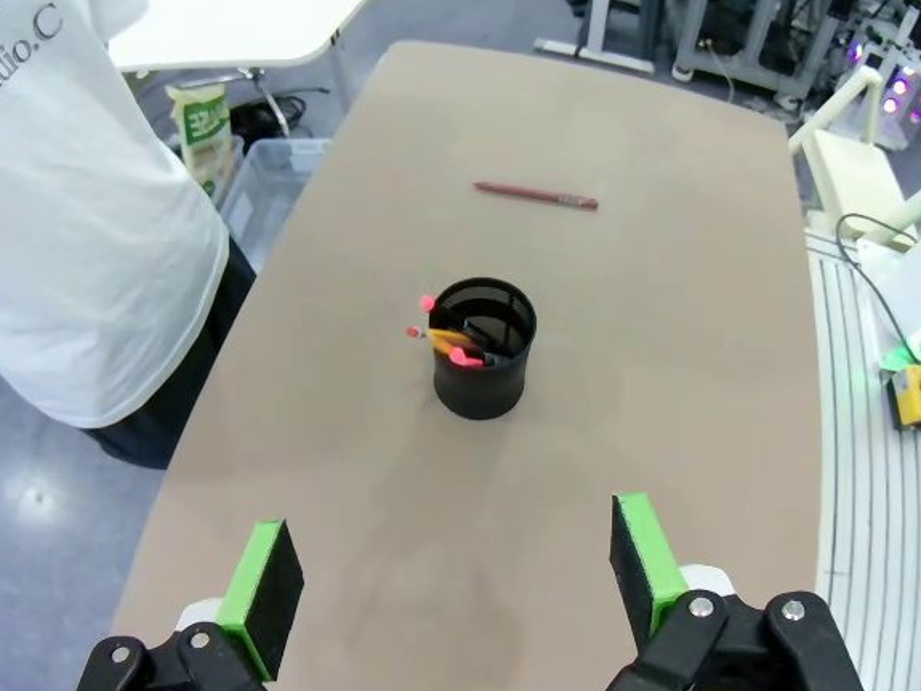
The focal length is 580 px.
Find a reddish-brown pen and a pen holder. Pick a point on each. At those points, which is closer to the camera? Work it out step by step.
Reddish-brown pen: pixel (564, 199), depth ≈ 62.3 cm
Pen holder: pixel (486, 308), depth ≈ 48.1 cm
Comparison: 48.1 < 62.3
Closer to the camera: pen holder
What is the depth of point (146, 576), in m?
0.44
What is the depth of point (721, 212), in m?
0.62
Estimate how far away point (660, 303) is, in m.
0.56
